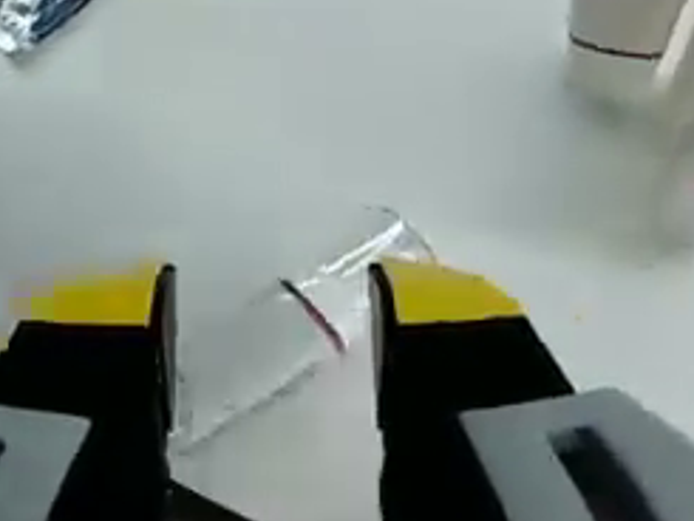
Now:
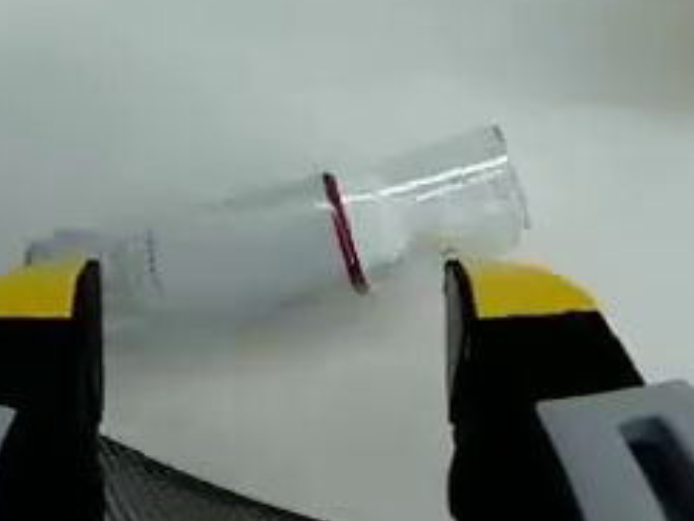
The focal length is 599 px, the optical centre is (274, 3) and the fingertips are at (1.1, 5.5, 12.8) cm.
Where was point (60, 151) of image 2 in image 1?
[107, 223]
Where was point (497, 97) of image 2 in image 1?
[454, 224]
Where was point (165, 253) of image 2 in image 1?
[186, 328]
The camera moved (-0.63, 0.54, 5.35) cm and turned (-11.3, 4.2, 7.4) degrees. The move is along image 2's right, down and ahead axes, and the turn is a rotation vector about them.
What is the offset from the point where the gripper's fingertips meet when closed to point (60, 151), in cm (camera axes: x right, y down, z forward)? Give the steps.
In image 1: (107, 223)
Lens distortion: too large to triangulate
Depth by eye ≈ 17.8 cm
Right of the camera ≈ -6.8 cm
Down from the camera ≈ 4.7 cm
From the fingertips = (right, down, depth) - fingertips = (-6.8, 4.7, 17.8) - (1.1, 5.5, 12.8) = (-7.9, -0.8, 5.0) cm
Would closing now pinch that exact spot? no
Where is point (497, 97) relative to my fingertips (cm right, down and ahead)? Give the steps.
In image 1: (454, 224)
Lens distortion: too large to triangulate
Depth by eye ≈ 15.7 cm
Right of the camera ≈ 6.2 cm
Down from the camera ≈ 2.6 cm
From the fingertips = (right, down, depth) - fingertips = (6.2, 2.6, 15.7) - (1.1, 5.5, 12.8) = (5.1, -2.9, 2.9) cm
Would closing now pinch that exact spot? no
